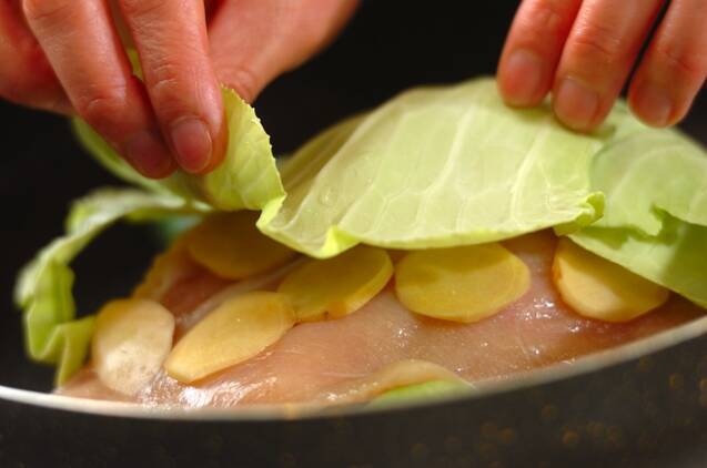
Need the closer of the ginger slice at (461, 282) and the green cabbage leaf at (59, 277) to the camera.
The ginger slice sits closer.

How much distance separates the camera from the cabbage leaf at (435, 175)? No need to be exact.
That's 38 cm.

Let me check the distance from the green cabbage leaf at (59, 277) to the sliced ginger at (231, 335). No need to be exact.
I'd say 8 cm.

